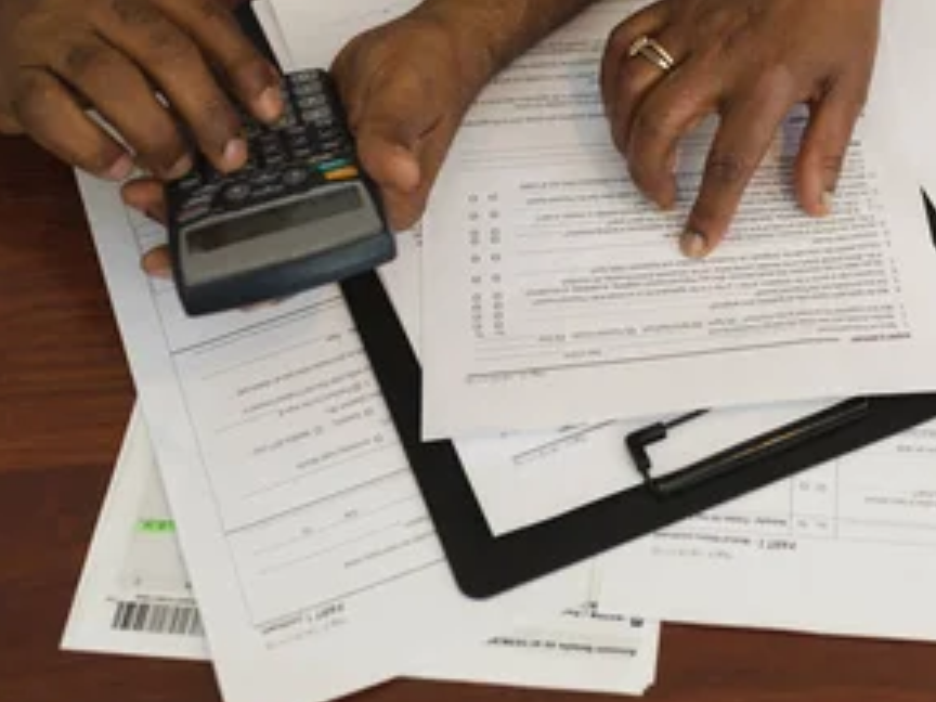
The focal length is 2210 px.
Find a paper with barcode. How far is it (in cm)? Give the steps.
Pixel: (167, 606)
Edges: (89, 560), (648, 677)
Apparent span = sqrt((648 - 89)**2 + (677 - 560)**2) = 571 px
Real span ~ 20.8 cm
Depth = focal length * real span / apparent span = 2210 * 20.8 / 571 = 80.5 cm
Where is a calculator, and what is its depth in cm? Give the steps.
Pixel: (277, 209)
Edges: (180, 300), (352, 141)
Apparent span = sqrt((352 - 180)**2 + (300 - 141)**2) = 234 px
Real span ~ 9.1 cm
Depth = focal length * real span / apparent span = 2210 * 9.1 / 234 = 85.9 cm
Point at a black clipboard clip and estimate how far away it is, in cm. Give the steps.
Pixel: (736, 450)
Edges: (635, 466), (869, 411)
Apparent span = sqrt((869 - 635)**2 + (466 - 411)**2) = 240 px
Real span ~ 9.2 cm
Depth = focal length * real span / apparent span = 2210 * 9.2 / 240 = 84.7 cm
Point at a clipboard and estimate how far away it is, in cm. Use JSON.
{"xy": [654, 492], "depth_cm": 82.8}
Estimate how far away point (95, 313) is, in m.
0.887
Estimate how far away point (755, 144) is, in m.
0.908
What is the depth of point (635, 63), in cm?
93.4
